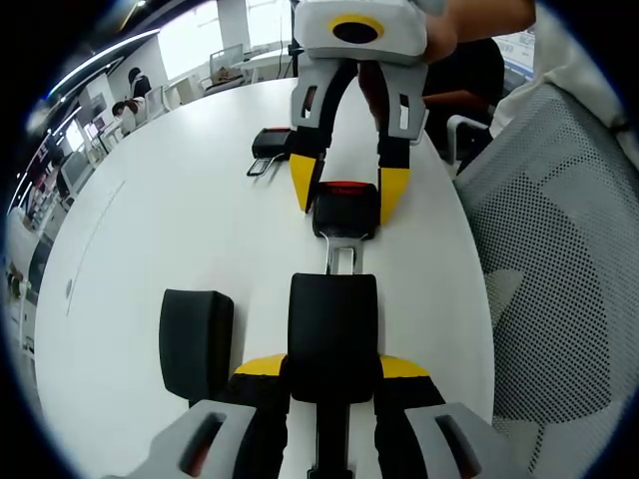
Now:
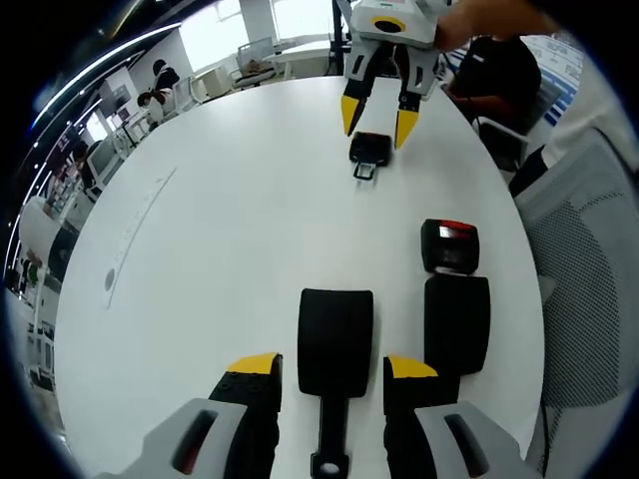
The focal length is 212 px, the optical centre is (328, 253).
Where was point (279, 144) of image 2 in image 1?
[201, 150]
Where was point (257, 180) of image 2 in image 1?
[173, 187]
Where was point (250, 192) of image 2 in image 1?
[165, 199]
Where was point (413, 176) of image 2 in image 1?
hidden
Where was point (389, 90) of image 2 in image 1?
hidden
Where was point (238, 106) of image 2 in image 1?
[185, 115]
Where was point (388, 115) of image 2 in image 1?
hidden
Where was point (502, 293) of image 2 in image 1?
[422, 293]
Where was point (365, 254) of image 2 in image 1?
[242, 252]
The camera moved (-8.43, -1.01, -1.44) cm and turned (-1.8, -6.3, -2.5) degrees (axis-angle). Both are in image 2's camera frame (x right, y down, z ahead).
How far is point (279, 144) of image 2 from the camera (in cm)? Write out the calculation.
Match in image 1: (201, 150)
Lens distortion: too large to triangulate
Estimated depth: about 28.0 cm
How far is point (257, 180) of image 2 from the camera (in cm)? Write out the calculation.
Match in image 1: (173, 187)
Lens distortion: too large to triangulate
Estimated depth: about 24.4 cm
